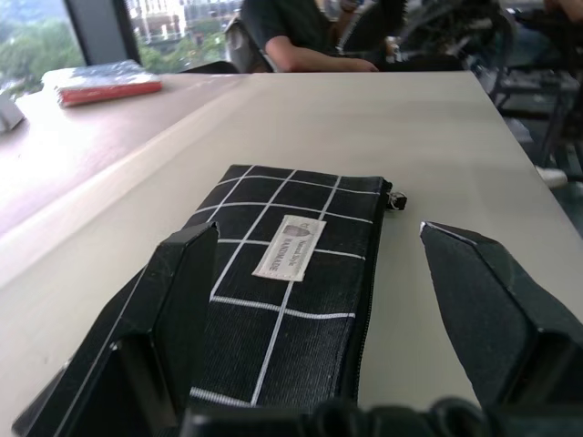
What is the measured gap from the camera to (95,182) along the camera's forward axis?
0.30 m

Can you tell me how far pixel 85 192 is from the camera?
0.29 meters

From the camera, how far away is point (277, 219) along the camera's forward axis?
21.6 cm

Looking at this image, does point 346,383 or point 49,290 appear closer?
point 346,383

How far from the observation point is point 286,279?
6.94 inches

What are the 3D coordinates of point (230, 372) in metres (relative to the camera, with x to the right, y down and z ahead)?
(-0.023, 0.058, 0.138)

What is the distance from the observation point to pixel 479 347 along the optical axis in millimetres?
73

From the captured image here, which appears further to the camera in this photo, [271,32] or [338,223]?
[271,32]

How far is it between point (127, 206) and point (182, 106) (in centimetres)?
26.8

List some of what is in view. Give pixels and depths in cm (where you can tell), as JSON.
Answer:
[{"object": "small white label", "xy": [289, 246], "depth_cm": 19.6}, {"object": "person", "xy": [310, 35]}]

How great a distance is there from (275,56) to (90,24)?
1.406 feet

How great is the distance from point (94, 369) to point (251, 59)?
960 mm

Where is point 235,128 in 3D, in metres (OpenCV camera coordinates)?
(-0.060, -0.102, 0.398)

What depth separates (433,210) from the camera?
0.773 ft

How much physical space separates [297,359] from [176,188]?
0.18m

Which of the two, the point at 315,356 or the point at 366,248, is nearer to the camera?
the point at 315,356

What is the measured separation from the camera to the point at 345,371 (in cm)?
13.6

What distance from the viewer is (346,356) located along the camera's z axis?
14.0 cm
